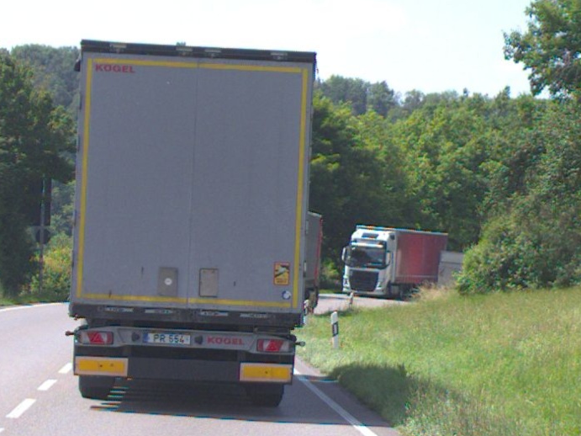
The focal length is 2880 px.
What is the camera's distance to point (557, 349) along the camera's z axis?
4513 cm

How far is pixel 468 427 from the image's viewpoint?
26360 millimetres

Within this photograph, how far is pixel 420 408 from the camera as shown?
1211 inches

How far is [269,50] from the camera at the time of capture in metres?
30.5

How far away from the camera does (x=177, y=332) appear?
3077 cm

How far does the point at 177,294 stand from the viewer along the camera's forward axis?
30.6 meters
